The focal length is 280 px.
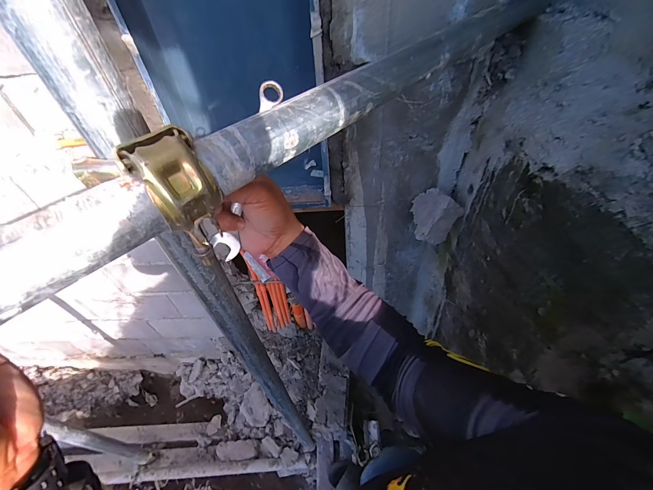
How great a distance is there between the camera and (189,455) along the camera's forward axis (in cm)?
131.8

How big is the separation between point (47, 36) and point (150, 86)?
56.5 centimetres

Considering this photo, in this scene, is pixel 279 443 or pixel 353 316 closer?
pixel 353 316

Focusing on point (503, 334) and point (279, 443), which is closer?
point (503, 334)

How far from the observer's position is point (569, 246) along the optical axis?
411 mm

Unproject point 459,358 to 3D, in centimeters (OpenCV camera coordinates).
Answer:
(15.1, 12.9, 31.8)

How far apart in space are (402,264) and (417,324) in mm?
355

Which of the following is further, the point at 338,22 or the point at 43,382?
the point at 43,382

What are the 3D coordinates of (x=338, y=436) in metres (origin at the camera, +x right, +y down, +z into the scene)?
(0.052, 0.797, 1.169)

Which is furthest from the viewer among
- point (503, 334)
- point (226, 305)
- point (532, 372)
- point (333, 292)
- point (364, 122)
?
point (364, 122)

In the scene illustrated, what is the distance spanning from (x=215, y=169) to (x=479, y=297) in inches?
27.10

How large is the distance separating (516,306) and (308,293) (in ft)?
1.412

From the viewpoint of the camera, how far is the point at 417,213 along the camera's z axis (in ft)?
2.539

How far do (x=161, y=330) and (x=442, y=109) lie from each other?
1545 mm

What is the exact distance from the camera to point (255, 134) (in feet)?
0.738

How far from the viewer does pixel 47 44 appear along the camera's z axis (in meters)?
0.167

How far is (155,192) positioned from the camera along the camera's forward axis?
0.185 metres

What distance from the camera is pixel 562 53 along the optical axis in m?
0.475

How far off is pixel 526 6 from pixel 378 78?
339mm

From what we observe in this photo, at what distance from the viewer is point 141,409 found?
5.636ft

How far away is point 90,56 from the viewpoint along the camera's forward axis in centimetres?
18.1

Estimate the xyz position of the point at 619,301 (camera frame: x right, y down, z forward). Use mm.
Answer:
(347, 67, 332)

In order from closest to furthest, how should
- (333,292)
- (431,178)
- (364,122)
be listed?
(333,292)
(364,122)
(431,178)
